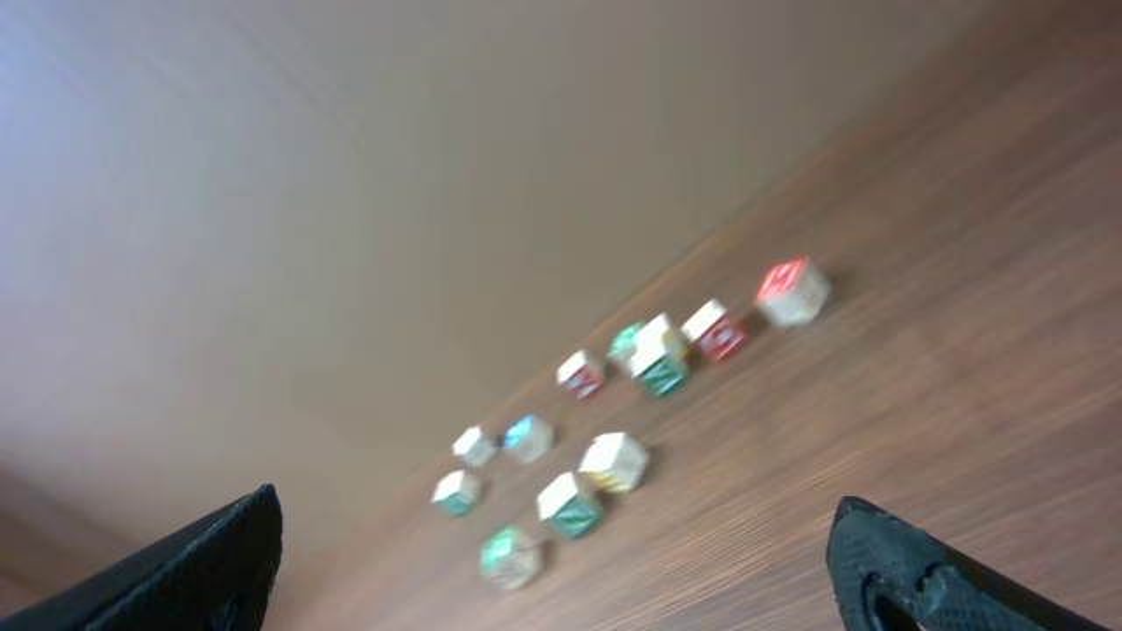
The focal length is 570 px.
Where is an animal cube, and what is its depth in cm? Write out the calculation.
Pixel: (793, 295)
Edges: (767, 316), (818, 270)
Span in the image = √((818 − 767)² + (316 − 270)²) = 69 px
True span ≈ 4.6 cm
Depth = focal length × true span / span in the image = 570 × 4.6 / 69 = 38.0 cm
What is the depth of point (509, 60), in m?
0.54
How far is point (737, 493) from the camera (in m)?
0.33
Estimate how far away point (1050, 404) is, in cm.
23.6
